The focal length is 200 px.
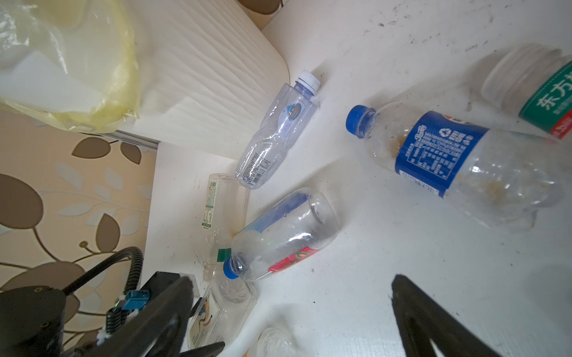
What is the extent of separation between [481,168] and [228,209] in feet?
1.030

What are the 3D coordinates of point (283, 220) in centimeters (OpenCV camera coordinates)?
(-0.7, 4.6, 21.7)

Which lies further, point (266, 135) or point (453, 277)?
point (266, 135)

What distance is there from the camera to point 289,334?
255mm

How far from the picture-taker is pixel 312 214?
0.211 meters

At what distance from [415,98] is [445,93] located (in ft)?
0.086

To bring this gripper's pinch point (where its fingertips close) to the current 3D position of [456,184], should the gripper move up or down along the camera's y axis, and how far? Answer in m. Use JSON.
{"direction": "up", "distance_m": 0.045}

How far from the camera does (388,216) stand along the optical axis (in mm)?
212

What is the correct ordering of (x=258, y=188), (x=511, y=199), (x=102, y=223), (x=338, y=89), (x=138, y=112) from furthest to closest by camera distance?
(x=102, y=223) > (x=258, y=188) > (x=338, y=89) > (x=138, y=112) > (x=511, y=199)

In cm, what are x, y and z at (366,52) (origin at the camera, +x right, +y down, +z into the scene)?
(10.2, -15.3, 26.9)

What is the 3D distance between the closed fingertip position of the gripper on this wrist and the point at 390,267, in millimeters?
150

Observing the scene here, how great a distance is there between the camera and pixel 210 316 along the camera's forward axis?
0.267m

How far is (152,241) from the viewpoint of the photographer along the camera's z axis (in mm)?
605

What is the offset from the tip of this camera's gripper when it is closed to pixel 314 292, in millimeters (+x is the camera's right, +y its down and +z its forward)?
(28, 84, 151)

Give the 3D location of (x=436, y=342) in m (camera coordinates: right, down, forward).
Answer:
(0.049, 0.053, 0.068)

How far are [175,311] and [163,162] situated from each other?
0.723 metres

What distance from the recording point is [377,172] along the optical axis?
0.227 meters

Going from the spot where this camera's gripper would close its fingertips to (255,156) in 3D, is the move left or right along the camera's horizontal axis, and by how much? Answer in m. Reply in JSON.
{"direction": "left", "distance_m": 0.052}

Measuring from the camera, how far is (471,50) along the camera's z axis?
19.6 centimetres

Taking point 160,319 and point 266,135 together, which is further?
point 266,135

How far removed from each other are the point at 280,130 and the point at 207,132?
10.6cm

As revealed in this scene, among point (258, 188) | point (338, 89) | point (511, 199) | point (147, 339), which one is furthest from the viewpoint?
point (258, 188)

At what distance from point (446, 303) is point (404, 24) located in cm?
28.5

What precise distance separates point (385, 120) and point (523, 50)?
0.318ft

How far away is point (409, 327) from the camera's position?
83mm

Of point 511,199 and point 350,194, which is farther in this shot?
point 350,194

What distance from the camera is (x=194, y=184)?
0.509 metres
